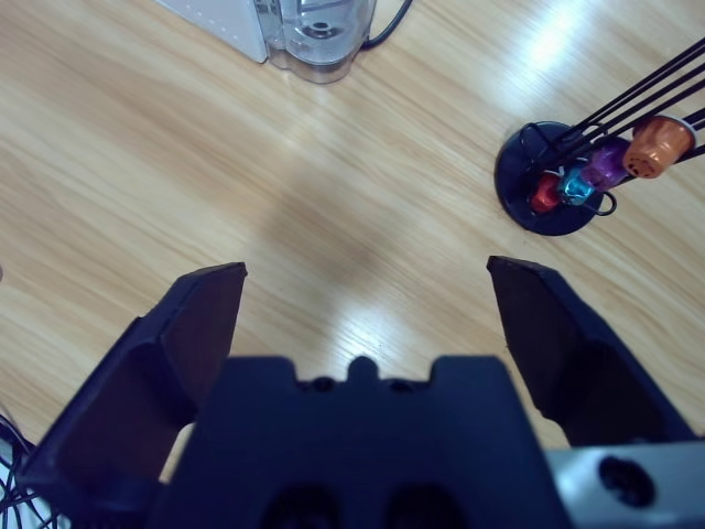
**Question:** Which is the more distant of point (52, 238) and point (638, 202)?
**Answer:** point (638, 202)

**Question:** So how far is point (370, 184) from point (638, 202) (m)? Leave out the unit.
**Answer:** 0.279

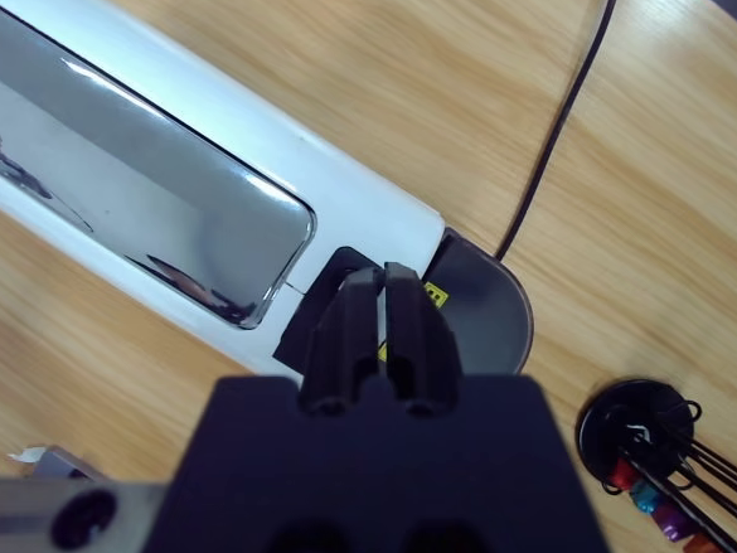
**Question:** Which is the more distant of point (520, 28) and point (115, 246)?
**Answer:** point (520, 28)

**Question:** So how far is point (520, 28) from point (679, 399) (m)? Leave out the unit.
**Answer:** 0.373

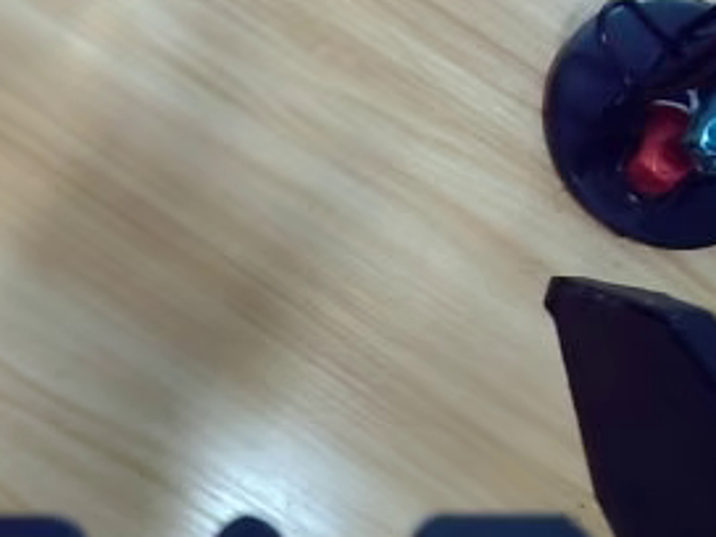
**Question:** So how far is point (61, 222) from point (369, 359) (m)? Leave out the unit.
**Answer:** 0.134

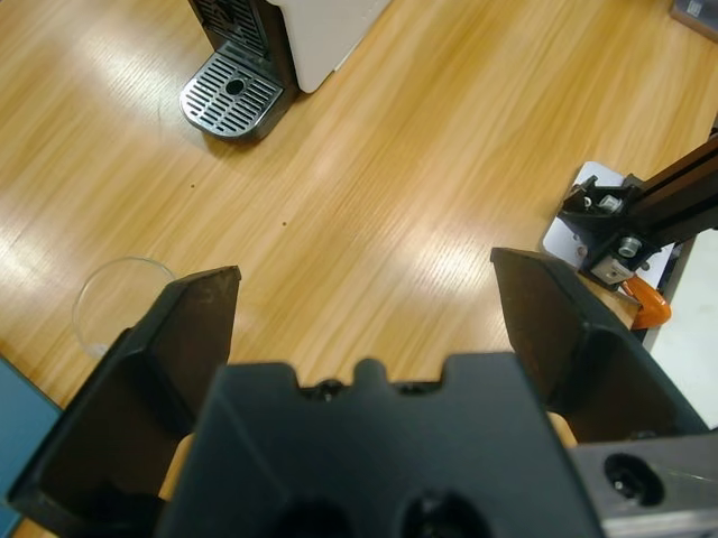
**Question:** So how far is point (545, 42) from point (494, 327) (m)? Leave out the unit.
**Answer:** 0.330

